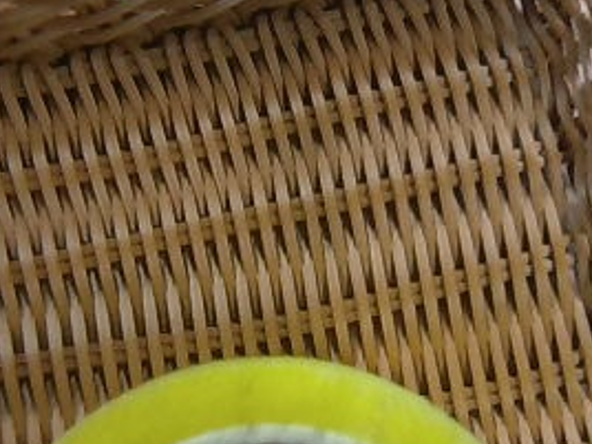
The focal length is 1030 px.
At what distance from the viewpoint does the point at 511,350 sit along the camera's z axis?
9.26 inches

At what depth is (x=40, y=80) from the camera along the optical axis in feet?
0.808

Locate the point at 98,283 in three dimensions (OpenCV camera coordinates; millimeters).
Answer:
(-45, 14, 243)

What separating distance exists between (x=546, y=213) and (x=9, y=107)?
0.411ft

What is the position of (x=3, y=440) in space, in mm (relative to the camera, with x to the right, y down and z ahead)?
(-64, 48, 237)

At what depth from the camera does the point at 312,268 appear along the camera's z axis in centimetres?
23.9

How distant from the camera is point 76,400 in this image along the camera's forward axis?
24.0cm

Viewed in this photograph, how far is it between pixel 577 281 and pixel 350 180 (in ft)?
0.192

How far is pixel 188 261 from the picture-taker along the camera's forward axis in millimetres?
244

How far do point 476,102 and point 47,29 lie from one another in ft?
0.322

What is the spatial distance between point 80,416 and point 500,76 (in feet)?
0.407

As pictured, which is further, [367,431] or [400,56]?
[400,56]

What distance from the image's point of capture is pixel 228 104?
24.5 cm

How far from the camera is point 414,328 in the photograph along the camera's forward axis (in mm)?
235

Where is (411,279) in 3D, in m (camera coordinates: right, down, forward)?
(0.027, 0.014, 0.240)

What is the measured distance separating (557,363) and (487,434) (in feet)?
0.077

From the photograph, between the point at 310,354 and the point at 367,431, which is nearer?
the point at 367,431

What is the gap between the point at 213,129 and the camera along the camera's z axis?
0.806ft

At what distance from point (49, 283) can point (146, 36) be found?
0.061 m

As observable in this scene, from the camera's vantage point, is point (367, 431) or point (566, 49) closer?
point (367, 431)

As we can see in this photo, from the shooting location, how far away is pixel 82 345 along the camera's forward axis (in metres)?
0.239
